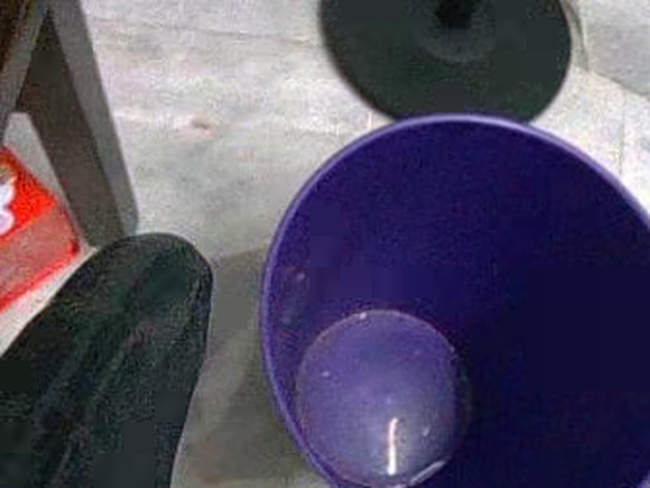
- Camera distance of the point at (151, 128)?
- Roughly 80.0 centimetres
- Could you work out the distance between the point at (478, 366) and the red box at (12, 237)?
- Roughly 41.1 centimetres
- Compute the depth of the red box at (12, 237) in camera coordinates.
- Roughly 64.0 centimetres
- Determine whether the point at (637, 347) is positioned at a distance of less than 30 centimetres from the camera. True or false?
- False
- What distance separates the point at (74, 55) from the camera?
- Roughly 47.6 centimetres
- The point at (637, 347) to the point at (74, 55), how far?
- Roughly 39.8 centimetres
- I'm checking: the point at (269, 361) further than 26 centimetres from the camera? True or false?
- True
